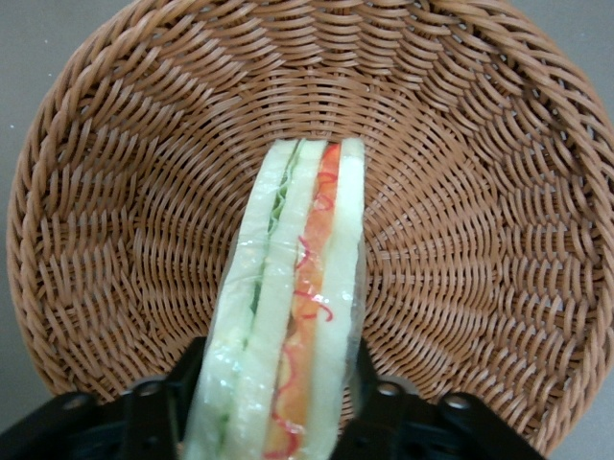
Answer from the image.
what is distance of point (447, 206) to the camera 204 mm.
Depth-wise, point (479, 26) or point (57, 227): which comes first? Point (479, 26).
Is point (526, 176) located more distant from the camera compared to the sandwich at pixel (293, 316)? Yes or no? Yes.
depth of point (444, 255) 212 mm.
Give me the range from the camera to point (172, 68). 175 mm.
